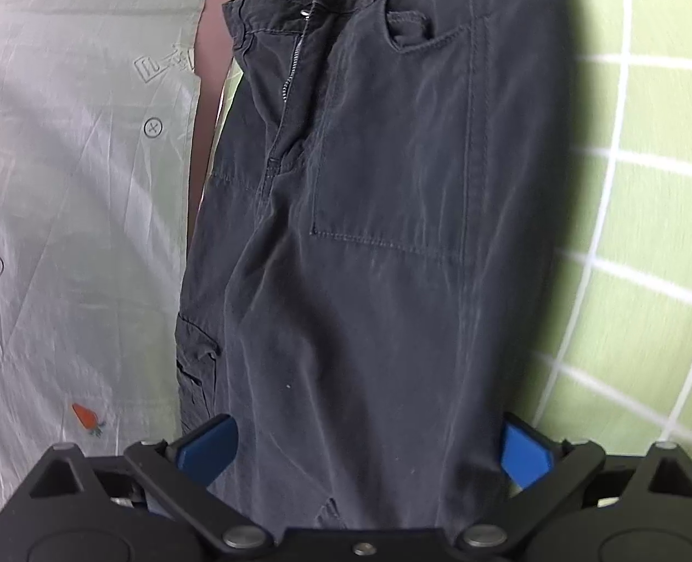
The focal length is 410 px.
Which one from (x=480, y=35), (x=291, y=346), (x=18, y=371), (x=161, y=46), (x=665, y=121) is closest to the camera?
(x=665, y=121)

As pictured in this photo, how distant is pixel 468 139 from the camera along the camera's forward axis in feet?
0.434

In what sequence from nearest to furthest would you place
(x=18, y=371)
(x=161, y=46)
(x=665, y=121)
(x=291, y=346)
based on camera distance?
(x=665, y=121)
(x=291, y=346)
(x=18, y=371)
(x=161, y=46)

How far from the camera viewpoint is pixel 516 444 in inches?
4.08

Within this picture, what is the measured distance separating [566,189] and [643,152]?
29 millimetres

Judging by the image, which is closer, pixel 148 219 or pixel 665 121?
pixel 665 121

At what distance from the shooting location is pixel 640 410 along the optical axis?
8.6 centimetres

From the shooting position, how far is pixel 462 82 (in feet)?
0.440

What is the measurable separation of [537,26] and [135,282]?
1.925ft

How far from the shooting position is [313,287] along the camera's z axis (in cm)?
21.9

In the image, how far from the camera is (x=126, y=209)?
514 mm

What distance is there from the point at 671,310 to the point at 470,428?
6.9cm

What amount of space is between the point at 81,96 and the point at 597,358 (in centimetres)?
60.3

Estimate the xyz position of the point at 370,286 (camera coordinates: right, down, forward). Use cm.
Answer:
(1.1, 0.2, 18.7)

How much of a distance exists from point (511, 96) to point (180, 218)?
1.760ft

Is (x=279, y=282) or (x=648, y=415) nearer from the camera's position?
(x=648, y=415)

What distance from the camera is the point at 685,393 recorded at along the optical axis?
0.075 meters

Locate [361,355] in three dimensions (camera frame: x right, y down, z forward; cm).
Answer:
(0.7, 3.5, 19.1)

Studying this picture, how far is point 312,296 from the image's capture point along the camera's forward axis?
0.721 feet

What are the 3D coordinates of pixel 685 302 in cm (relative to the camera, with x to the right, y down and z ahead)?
(8.7, 0.3, 7.8)

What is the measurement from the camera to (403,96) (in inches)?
6.78

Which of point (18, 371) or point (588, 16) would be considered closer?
point (588, 16)

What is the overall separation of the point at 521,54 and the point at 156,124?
52.4 cm
